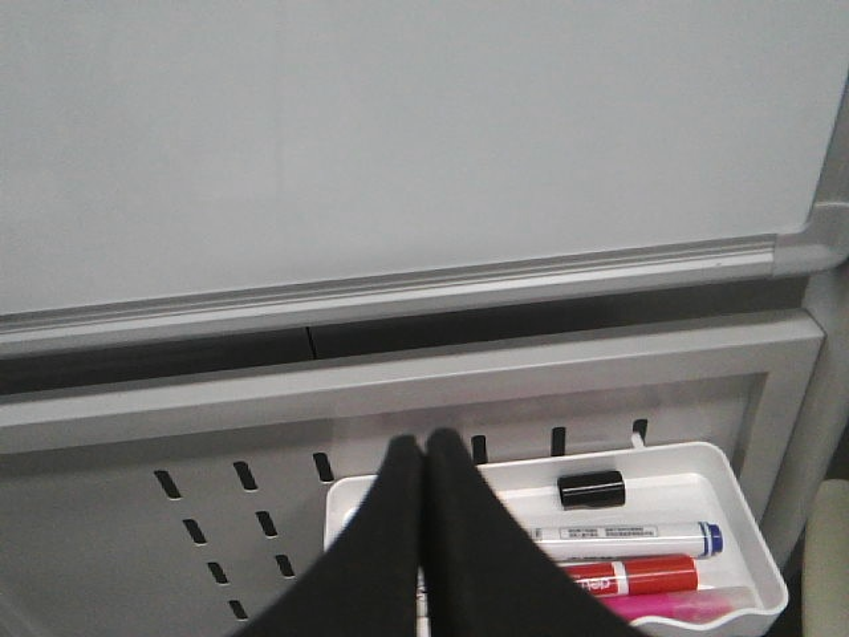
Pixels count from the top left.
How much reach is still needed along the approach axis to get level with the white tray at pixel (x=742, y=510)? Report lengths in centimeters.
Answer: Approximately 15.1 cm.
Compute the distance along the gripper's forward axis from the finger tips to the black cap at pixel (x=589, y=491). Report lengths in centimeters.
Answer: Looks like 17.0 cm.
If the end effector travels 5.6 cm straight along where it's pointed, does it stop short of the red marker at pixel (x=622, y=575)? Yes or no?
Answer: Yes.
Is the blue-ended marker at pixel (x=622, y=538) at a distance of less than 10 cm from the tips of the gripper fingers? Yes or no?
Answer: No.
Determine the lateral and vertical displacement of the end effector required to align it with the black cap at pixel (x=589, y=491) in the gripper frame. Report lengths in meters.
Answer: In the gripper frame, pointing the fingers straight at the black cap at pixel (x=589, y=491) calls for a shift of 0.081 m right and 0.129 m down.
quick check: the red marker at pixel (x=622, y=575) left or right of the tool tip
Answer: Should be right.
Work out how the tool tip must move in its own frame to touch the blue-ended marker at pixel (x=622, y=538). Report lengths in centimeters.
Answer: Move the gripper 9.1 cm right, 13.7 cm down and 14.6 cm forward.
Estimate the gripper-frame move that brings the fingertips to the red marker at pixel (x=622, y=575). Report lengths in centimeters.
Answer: The TCP reaches the red marker at pixel (x=622, y=575) after a tool-frame translation of 8.6 cm right, 14.2 cm down and 12.8 cm forward.
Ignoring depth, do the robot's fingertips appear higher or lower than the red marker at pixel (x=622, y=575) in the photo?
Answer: The robot's fingertips are higher in the photo.
